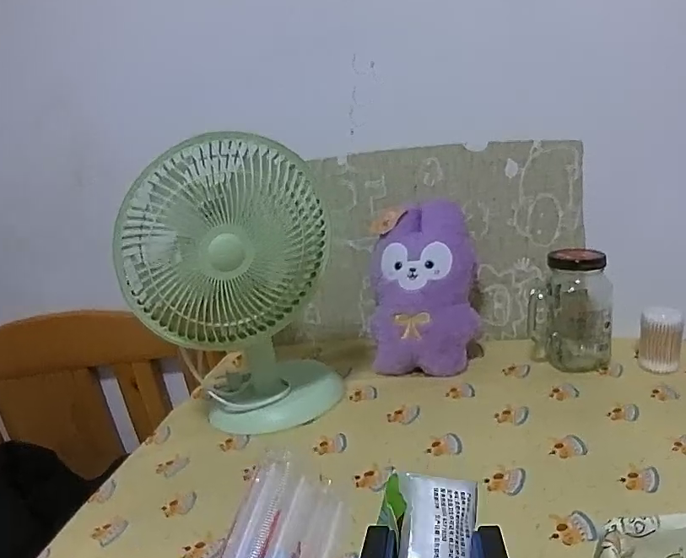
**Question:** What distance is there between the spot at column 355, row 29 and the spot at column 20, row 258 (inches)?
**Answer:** 29.2

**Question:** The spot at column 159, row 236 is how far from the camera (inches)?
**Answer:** 18.5

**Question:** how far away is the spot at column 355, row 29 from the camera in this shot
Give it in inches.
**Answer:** 26.0

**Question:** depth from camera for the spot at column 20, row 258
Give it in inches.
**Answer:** 35.6

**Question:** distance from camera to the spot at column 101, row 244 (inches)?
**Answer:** 33.1

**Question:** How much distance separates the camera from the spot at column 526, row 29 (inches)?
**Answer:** 23.7

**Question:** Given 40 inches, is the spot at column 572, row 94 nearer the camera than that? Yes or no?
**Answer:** yes

